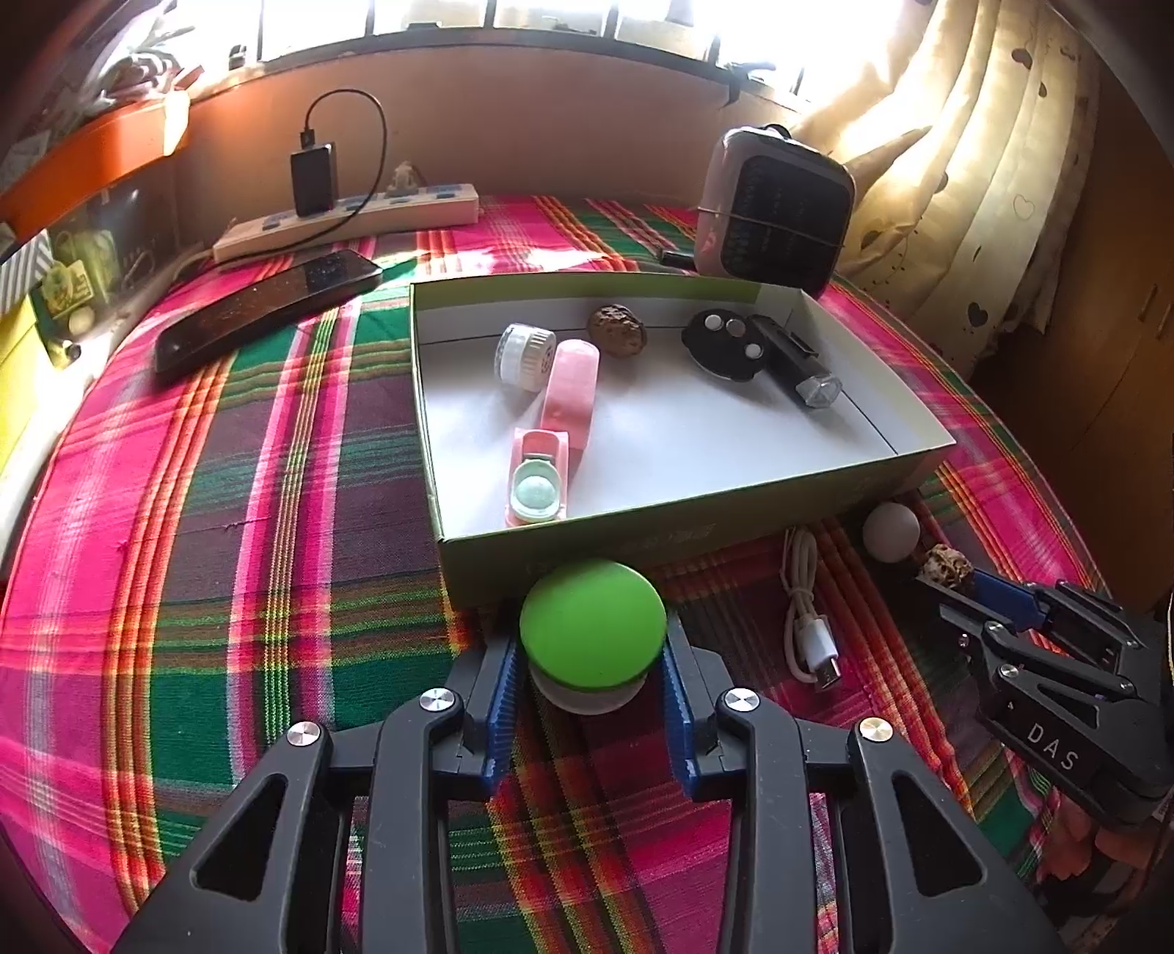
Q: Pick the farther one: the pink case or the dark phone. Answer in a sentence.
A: The dark phone is further.
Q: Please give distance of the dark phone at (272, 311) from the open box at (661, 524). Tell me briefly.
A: Around 9.8 inches, point to point.
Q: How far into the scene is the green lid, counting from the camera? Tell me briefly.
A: Depth: 3.9 inches.
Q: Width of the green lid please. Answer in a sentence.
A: I'd estimate 1.3 inches.
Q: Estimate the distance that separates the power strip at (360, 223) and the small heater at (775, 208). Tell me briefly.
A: 13.1 inches
